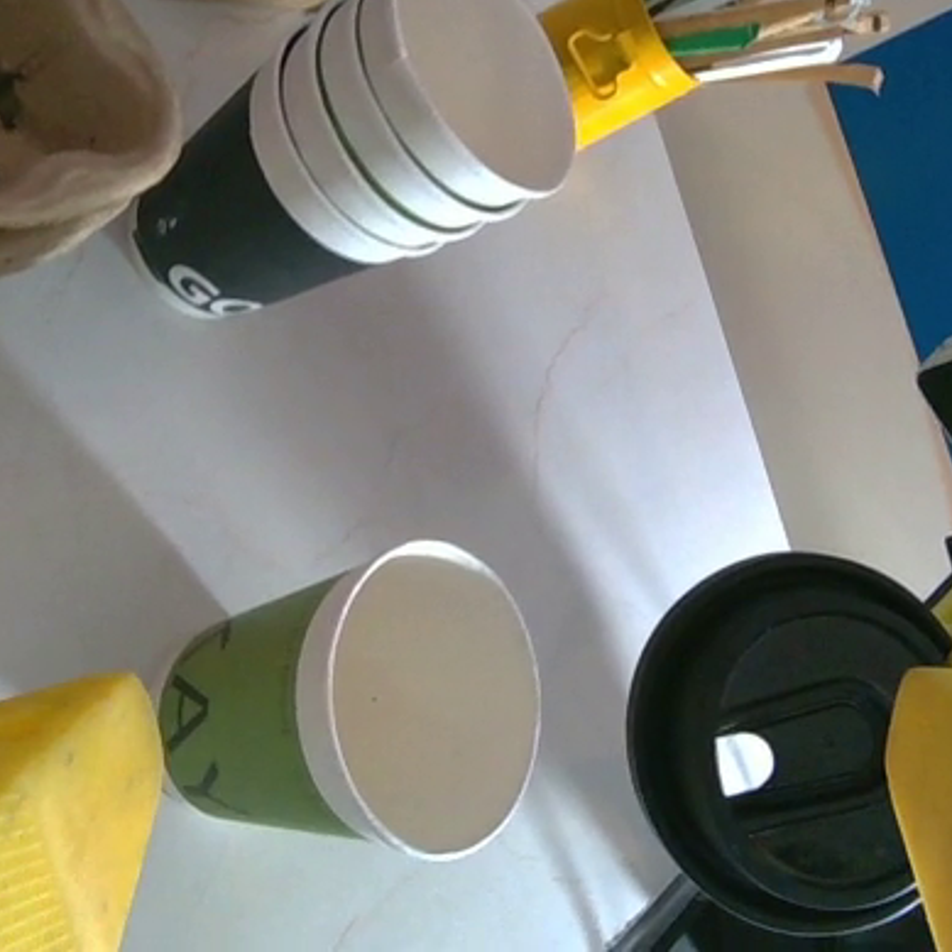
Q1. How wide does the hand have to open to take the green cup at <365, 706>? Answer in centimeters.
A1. 7.5 cm

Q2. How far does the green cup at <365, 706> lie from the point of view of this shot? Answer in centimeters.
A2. 27.4 cm

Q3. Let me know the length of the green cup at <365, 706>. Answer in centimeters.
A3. 11.6 cm

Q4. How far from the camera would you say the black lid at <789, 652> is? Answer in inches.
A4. 9.0 in

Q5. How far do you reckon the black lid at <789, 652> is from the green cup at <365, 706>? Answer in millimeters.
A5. 120 mm

